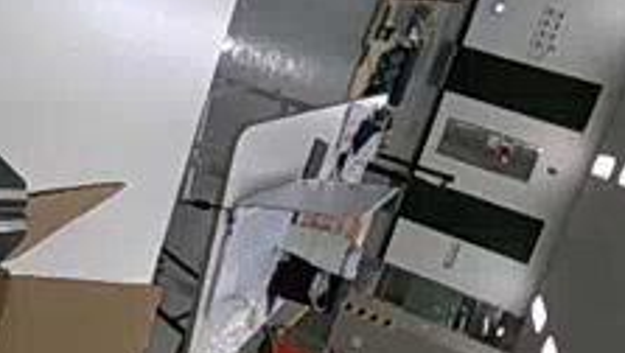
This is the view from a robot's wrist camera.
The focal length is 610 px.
### the depth at the surface at x=556, y=200?
In this image, the depth of the surface at x=556, y=200 is roughly 9.84 meters.

### Find the depth of the surface at x=433, y=99.
The range from the camera to the surface at x=433, y=99 is 10.31 meters.

### From where the camera sits, does the surface at x=318, y=46 lie nearer than the surface at x=452, y=242? (Y/N)
Y.

### How far is the surface at x=587, y=278 from where the picture was taken?
The distance from the camera to the surface at x=587, y=278 is 7.22 meters.

### Quick one: the surface at x=332, y=191 or the surface at x=390, y=259, which is farther out from the camera?
As for the surface at x=390, y=259 and the surface at x=332, y=191, the farther away is the surface at x=390, y=259.

### What's the as-the-crow-flies distance from the surface at x=318, y=46 to the surface at x=587, y=278?
The surface at x=318, y=46 and the surface at x=587, y=278 are 5.19 meters apart.

